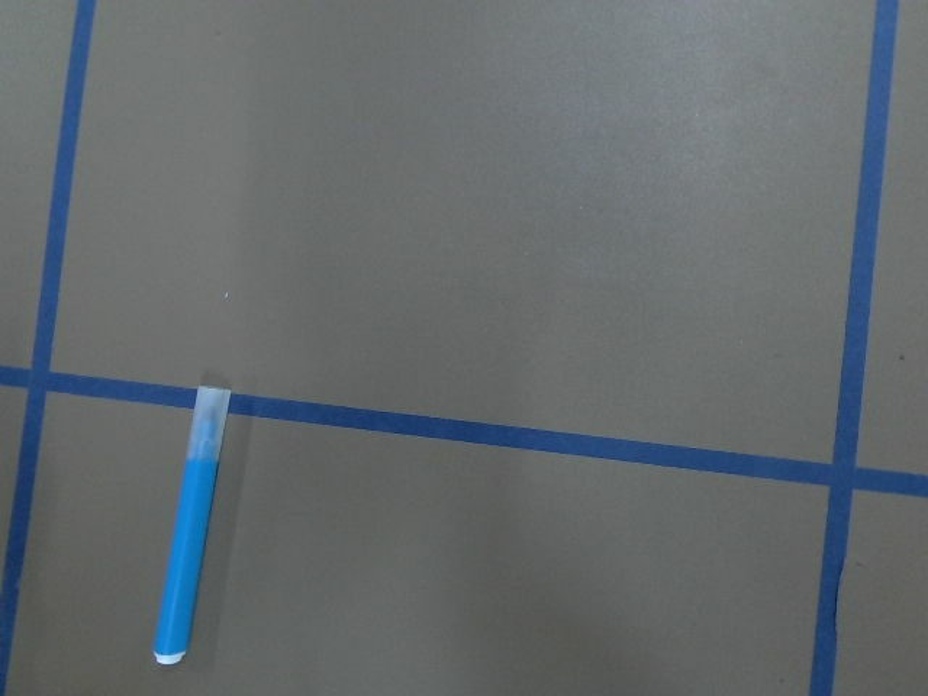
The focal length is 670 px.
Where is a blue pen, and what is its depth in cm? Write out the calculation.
Position in the image: (179, 602)
Endpoints: (168, 663), (214, 388)
Size in the image = √((214 - 168)² + (663 - 388)²) = 279 px
Actual size ≈ 13.1 cm
Distance = focal length · actual size / size in the image = 670 · 13.1 / 279 = 31.5 cm
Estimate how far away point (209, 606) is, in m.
0.326
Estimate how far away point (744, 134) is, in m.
0.316
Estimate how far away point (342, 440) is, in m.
0.325
